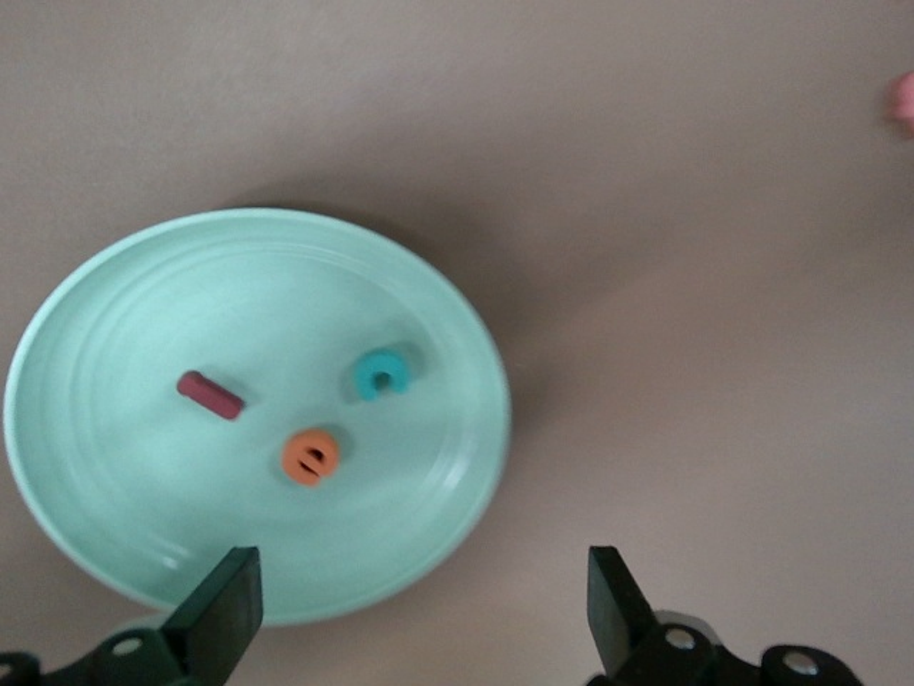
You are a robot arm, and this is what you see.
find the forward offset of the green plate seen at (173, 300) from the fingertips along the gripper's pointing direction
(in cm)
Around 6.1 cm to go.
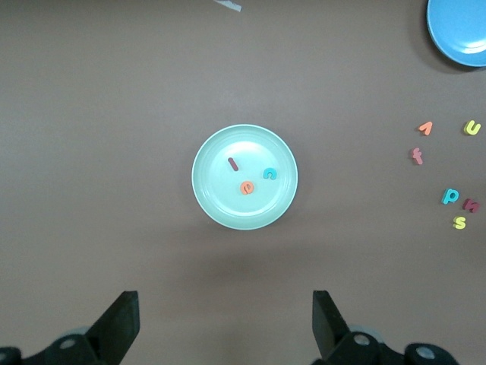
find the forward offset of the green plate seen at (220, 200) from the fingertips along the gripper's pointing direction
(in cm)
Around 40.7 cm to go.
